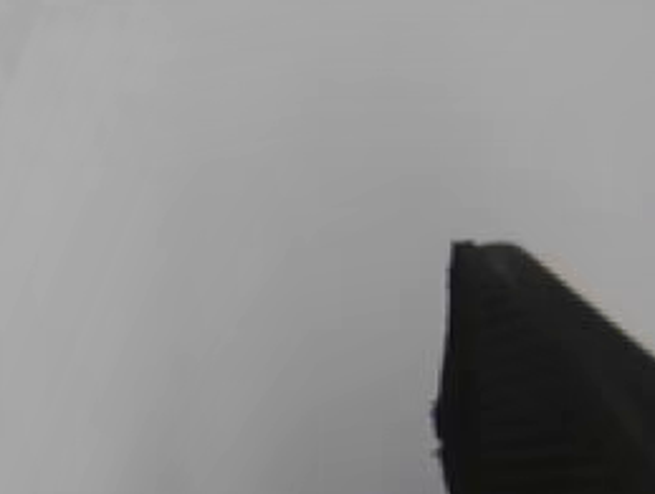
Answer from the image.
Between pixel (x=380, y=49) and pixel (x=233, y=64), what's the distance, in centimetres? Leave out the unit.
5.1

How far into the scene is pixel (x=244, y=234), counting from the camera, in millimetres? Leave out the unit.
391

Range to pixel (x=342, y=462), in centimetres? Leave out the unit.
36.0

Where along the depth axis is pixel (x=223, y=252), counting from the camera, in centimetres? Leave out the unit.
38.7

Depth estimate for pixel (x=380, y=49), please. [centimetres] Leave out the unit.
43.1

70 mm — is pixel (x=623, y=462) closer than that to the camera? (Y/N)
N.

